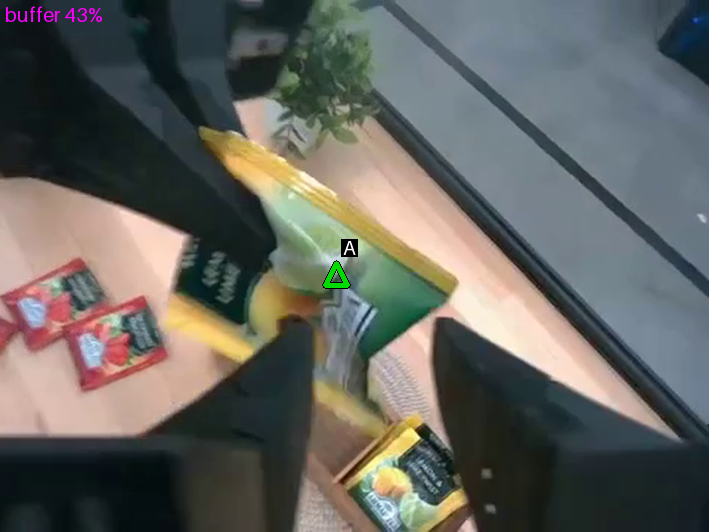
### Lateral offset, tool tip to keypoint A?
Left 1.0 centimetres

